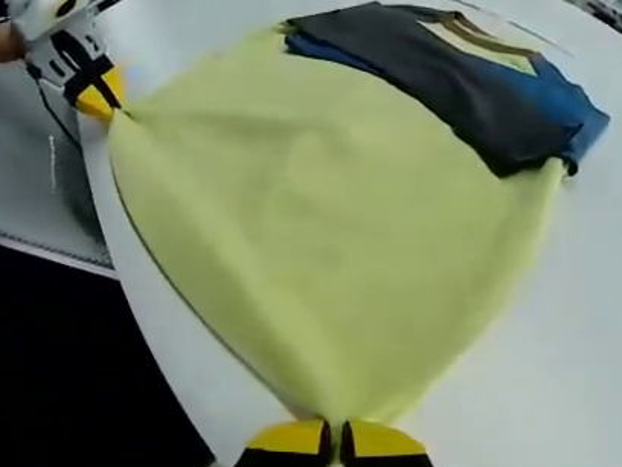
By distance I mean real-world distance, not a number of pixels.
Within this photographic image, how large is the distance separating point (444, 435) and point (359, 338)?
0.056 m

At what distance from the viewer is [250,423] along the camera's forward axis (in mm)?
118

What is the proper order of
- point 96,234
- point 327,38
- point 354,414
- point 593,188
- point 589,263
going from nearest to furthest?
point 354,414 → point 589,263 → point 593,188 → point 96,234 → point 327,38

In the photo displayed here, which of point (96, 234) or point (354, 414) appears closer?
point (354, 414)

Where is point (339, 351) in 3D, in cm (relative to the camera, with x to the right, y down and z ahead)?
(1.1, 4.7, 12.1)

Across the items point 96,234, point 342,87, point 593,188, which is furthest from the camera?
point 342,87

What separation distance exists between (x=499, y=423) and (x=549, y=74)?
1.064 feet

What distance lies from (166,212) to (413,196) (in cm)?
13.8

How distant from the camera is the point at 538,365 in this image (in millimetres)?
111

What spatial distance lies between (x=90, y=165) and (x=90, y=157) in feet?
0.044

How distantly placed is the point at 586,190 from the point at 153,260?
0.929ft

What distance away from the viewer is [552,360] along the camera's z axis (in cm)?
11.0

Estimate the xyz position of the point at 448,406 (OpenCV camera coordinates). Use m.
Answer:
(0.057, 0.070, 0.110)

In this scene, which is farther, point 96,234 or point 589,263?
point 96,234

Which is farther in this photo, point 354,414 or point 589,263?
point 589,263

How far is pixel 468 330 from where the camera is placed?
4.83 inches

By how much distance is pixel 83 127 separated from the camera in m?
0.289

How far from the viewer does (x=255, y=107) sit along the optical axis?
0.219 m

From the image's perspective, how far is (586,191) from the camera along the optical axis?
0.525ft

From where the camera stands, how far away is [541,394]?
0.103 meters

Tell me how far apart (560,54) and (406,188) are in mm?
378

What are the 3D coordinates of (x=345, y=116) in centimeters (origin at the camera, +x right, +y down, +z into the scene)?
(2.2, -7.7, 20.1)

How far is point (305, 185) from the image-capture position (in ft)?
0.565
